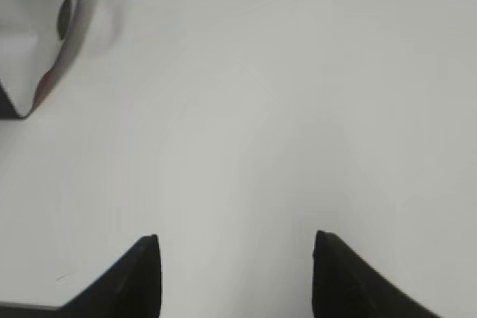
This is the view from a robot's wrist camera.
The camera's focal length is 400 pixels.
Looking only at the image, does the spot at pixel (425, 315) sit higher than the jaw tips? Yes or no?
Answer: No.
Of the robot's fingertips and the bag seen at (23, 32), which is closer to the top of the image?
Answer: The bag seen at (23, 32).
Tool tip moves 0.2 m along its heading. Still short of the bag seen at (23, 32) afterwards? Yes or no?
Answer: Yes.
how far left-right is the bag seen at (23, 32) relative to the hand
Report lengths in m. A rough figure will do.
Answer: 0.20 m left.
